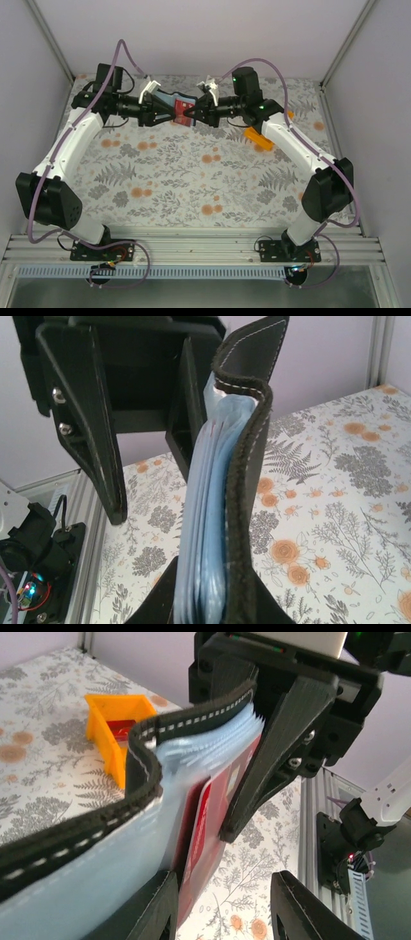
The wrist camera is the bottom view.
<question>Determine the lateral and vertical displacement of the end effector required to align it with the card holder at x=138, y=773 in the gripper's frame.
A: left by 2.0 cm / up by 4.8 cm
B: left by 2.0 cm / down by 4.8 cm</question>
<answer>A</answer>
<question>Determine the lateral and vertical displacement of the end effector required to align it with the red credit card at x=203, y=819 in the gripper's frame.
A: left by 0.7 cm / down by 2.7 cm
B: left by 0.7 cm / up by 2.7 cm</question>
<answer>B</answer>
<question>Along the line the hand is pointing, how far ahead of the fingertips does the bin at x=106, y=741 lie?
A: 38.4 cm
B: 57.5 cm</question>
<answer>A</answer>
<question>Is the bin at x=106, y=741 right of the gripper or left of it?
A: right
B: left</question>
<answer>B</answer>
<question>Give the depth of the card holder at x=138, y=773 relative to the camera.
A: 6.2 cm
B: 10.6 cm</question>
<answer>A</answer>
